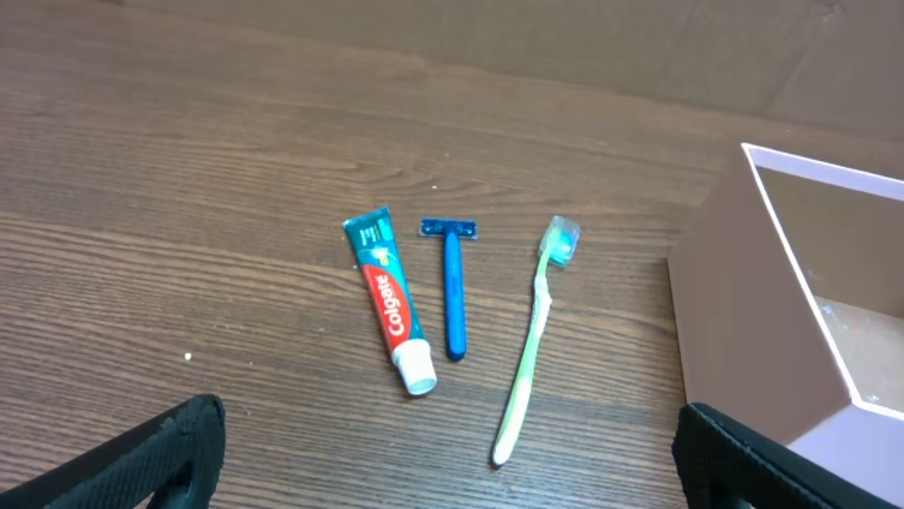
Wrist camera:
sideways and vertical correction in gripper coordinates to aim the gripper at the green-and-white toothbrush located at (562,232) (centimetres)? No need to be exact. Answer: 8 to the right and 7 down
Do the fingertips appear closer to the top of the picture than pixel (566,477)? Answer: yes
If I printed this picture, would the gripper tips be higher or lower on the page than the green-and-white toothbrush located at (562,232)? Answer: lower
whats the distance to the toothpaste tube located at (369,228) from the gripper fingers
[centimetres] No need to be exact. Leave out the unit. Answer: 23
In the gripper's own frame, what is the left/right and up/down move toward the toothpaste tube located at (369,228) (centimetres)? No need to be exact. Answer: 6 to the left and 5 down
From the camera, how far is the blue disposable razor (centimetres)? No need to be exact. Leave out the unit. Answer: 34
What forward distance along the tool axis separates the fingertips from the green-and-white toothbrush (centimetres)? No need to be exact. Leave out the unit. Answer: 25
